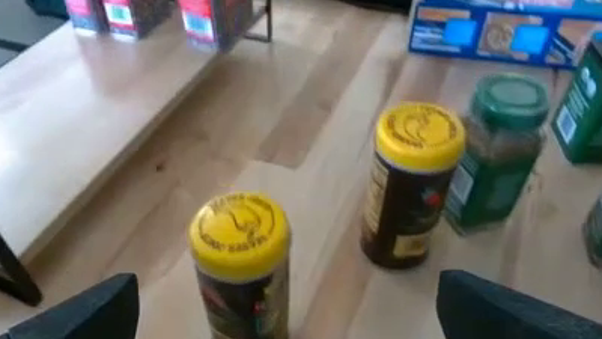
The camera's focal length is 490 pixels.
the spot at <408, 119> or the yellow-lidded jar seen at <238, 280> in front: yellow-lidded jar seen at <238, 280>
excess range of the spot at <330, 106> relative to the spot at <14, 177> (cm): 15.0
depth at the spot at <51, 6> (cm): 273.4
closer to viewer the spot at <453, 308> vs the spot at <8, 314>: spot at <453, 308>
